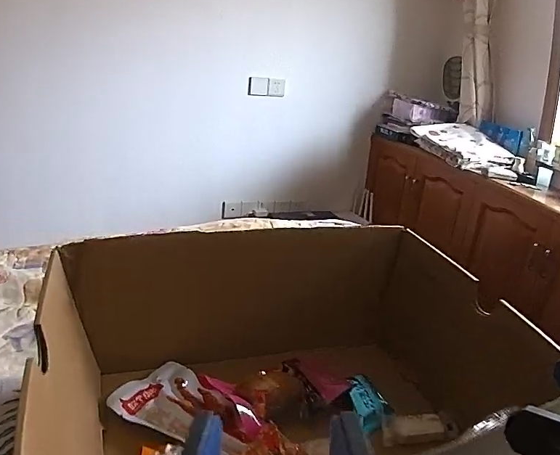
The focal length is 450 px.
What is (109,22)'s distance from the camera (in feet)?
5.300

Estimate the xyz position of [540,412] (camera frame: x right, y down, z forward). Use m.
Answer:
(0.092, 0.061, 0.127)

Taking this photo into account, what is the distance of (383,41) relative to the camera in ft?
6.806

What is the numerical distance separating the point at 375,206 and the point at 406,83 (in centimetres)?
68.2

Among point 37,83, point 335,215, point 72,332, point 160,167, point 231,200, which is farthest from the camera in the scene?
point 335,215

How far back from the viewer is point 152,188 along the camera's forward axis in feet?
6.416

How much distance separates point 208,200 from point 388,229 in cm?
174.1

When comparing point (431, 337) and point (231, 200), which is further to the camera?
point (231, 200)

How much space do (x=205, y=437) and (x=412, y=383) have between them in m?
0.324

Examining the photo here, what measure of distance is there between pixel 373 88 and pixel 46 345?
2173 mm

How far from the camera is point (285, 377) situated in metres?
0.323

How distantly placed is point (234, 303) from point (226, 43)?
172.1cm

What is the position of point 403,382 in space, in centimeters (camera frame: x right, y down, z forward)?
(11.2, 13.7, 37.4)

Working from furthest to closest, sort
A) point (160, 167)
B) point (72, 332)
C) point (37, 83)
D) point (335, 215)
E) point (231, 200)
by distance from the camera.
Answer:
point (335, 215) → point (231, 200) → point (160, 167) → point (37, 83) → point (72, 332)

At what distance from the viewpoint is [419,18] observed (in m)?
2.082

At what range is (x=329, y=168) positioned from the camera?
2241mm

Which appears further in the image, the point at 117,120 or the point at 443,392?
the point at 117,120

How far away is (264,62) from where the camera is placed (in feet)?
6.309

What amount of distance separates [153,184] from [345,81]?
1.026 metres

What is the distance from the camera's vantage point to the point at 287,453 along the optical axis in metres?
0.263

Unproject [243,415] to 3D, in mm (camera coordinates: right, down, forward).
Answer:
(-24, 123, 275)

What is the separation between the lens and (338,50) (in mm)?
2020

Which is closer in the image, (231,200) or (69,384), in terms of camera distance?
(69,384)
